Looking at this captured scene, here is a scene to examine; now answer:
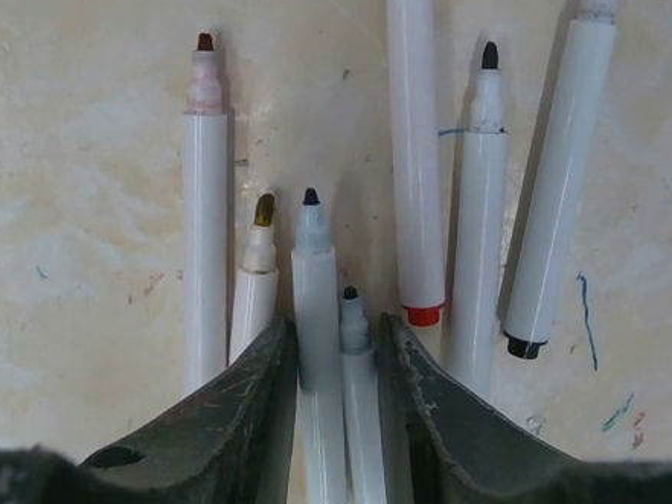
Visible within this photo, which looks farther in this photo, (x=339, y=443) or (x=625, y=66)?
(x=339, y=443)

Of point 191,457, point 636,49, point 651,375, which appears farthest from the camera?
point 651,375

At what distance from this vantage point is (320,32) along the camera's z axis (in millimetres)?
133

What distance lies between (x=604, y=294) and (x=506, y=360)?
0.087 feet

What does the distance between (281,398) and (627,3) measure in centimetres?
10.3

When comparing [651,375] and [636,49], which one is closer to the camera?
[636,49]

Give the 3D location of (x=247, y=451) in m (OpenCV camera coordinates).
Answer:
(-0.011, 0.025, 0.083)

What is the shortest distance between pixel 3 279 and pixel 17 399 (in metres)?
0.031

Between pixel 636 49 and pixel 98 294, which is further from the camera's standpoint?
pixel 98 294

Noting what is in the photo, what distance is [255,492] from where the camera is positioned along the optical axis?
0.292 feet

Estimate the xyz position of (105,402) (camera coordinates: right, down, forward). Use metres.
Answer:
(-0.055, 0.036, 0.161)

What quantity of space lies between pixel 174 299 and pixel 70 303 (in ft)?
0.080

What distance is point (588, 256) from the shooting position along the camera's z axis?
14.4 centimetres

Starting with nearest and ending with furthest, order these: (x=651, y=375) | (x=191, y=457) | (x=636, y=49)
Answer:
1. (x=191, y=457)
2. (x=636, y=49)
3. (x=651, y=375)

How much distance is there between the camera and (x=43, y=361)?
158 mm

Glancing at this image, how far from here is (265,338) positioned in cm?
12.6

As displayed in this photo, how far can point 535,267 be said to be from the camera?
0.453 feet

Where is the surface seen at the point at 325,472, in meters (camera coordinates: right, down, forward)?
(-0.002, 0.052, 0.156)

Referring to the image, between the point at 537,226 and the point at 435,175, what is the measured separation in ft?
0.080

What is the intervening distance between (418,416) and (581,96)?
7.5 cm

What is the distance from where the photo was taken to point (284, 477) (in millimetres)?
130

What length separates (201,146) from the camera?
134mm

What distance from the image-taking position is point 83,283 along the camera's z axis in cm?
15.2
